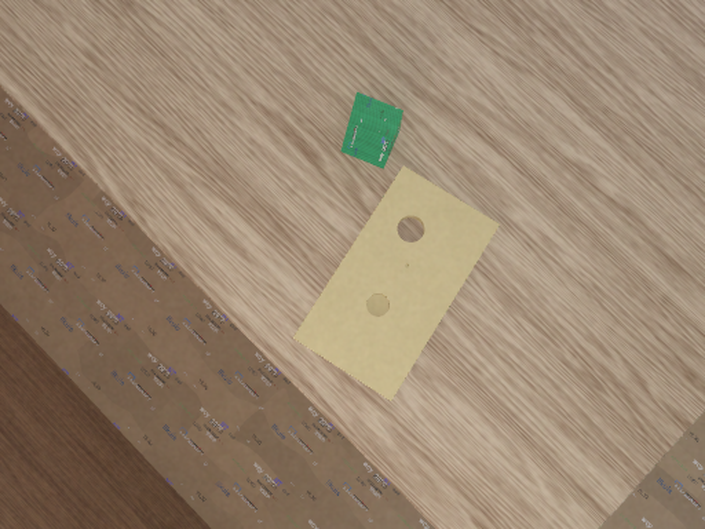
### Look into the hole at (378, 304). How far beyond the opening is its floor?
7 mm

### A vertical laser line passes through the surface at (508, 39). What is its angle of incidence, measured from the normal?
0°

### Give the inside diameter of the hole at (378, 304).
24 mm

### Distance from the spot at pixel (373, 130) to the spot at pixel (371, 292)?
167 mm

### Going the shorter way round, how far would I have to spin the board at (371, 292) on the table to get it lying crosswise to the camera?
58°

